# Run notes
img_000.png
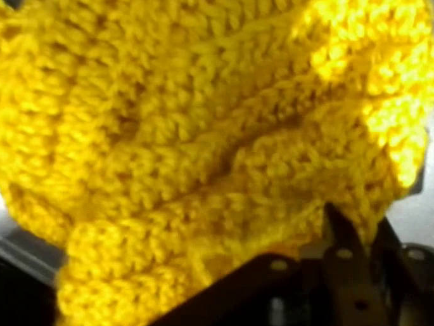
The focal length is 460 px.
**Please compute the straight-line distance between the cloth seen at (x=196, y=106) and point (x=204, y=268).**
0.053 metres

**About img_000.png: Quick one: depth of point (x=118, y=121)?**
0.161 metres

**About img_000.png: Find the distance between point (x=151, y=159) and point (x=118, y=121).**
0.017 metres

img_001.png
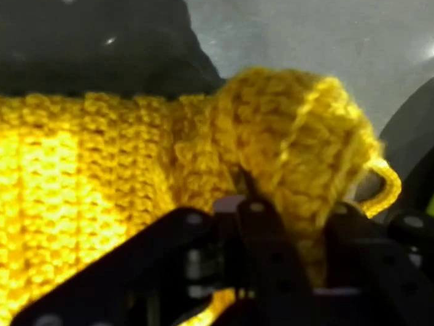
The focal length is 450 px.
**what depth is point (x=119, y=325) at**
0.086 metres

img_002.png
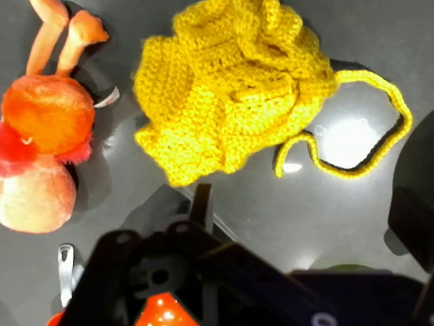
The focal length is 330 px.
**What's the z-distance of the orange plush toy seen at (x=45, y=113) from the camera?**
0.294 metres

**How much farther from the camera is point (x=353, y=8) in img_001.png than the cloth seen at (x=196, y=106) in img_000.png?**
0.104 metres

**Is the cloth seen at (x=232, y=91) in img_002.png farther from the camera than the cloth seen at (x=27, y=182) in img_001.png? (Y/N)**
Y

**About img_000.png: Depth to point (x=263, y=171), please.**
0.149 metres

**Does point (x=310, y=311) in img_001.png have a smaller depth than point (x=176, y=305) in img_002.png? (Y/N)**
Y

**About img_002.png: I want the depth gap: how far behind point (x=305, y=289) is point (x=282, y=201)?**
0.279 metres

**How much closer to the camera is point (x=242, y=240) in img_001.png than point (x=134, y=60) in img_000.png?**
0.045 metres

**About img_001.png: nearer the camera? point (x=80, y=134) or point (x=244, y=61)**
Point (x=80, y=134)

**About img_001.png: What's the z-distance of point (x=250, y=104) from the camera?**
0.158 metres

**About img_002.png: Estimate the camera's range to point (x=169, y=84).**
0.284 metres

